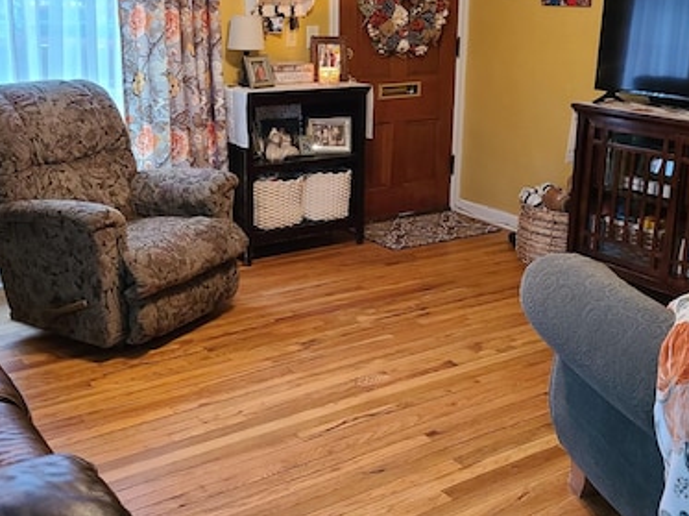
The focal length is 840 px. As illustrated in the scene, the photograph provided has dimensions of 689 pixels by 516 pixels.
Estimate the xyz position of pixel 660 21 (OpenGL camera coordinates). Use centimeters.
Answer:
(150, 112, -387)

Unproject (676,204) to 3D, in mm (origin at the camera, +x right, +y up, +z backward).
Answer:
(1504, 242, -3746)

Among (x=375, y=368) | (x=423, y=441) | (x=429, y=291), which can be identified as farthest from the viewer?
(x=429, y=291)

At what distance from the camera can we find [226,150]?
176 inches

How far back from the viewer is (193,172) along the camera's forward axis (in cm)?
383

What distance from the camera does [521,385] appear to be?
10.4 ft

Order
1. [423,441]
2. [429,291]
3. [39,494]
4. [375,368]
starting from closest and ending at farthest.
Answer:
1. [39,494]
2. [423,441]
3. [375,368]
4. [429,291]

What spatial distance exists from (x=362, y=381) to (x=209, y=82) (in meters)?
1.97

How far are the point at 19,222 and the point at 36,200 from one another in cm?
11

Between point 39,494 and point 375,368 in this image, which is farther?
point 375,368

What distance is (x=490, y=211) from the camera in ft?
17.6

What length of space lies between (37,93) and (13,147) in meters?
0.31

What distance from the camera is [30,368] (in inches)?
128

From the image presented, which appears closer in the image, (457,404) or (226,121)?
(457,404)

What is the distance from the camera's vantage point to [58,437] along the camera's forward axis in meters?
2.77

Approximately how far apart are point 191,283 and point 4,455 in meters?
1.82

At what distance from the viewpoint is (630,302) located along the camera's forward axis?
1922 mm

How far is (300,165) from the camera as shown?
4641mm

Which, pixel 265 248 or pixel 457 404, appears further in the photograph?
pixel 265 248

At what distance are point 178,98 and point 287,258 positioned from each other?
3.37 ft

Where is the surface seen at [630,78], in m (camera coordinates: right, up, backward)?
(1.42, 0.89, -4.07)

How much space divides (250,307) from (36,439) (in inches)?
81.7

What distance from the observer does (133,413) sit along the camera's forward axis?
9.60ft
